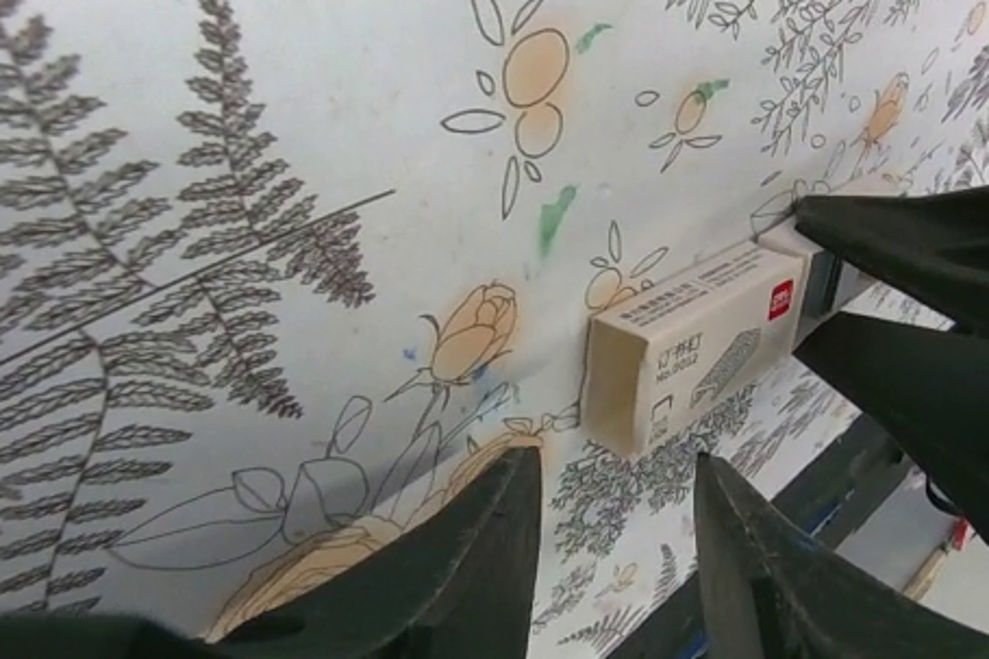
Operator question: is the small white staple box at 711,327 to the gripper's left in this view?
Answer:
No
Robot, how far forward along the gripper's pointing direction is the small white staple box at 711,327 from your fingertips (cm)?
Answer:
3.5 cm
